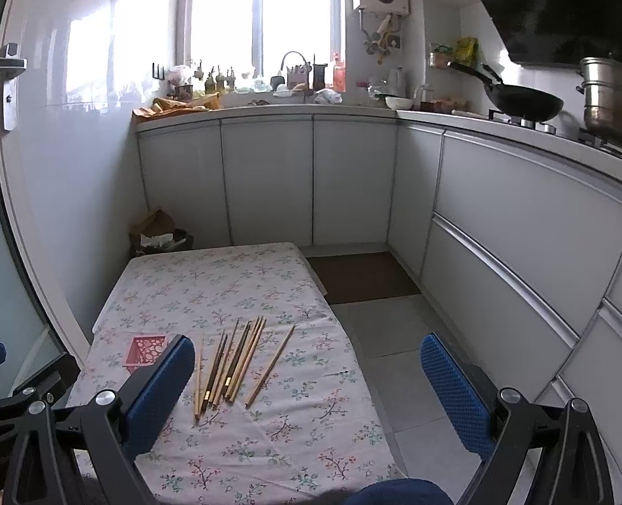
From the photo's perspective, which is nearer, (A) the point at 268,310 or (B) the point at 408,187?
(A) the point at 268,310

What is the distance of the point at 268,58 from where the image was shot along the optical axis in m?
1.518

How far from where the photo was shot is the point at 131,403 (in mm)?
64

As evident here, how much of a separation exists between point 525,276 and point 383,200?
0.881 meters

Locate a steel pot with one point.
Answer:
(618, 102)

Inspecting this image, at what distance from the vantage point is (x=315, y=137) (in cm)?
118.5

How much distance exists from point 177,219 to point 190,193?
14.8 centimetres

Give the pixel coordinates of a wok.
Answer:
(523, 104)

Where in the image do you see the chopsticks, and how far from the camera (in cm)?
[235, 363], 51.5 cm

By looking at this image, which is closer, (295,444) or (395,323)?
(295,444)

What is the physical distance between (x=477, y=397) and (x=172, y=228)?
1193mm

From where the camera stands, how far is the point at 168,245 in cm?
99.5

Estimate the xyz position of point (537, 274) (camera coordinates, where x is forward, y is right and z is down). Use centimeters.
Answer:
(52.6, 54.7, 4.9)

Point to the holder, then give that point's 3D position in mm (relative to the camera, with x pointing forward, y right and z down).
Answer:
(145, 350), at (440, -307, 179)

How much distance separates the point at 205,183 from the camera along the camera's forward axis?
3.940 feet

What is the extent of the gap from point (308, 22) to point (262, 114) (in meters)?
0.999

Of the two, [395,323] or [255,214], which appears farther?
[255,214]

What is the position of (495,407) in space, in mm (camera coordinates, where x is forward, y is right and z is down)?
(64, 57, 47)

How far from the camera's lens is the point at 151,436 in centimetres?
6.7

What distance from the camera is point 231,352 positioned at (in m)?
0.541

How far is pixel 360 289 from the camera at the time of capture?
4.158 feet
